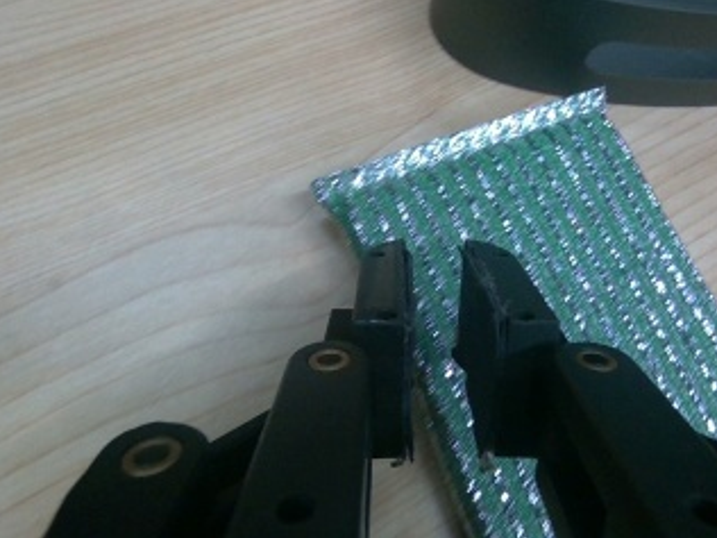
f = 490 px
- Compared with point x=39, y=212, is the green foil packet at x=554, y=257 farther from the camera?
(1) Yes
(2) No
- 2
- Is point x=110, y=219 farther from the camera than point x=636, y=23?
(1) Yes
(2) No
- 1
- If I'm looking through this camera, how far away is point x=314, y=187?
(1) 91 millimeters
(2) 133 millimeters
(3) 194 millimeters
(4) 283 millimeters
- 2
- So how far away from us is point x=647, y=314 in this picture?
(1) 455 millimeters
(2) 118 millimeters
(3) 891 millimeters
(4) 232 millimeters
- 2
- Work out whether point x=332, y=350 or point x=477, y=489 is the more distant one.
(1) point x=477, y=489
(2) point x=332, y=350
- 1
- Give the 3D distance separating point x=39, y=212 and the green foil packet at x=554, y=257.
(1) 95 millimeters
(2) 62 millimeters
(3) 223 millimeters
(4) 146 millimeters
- 4
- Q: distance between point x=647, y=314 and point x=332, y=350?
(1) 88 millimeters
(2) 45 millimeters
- 1
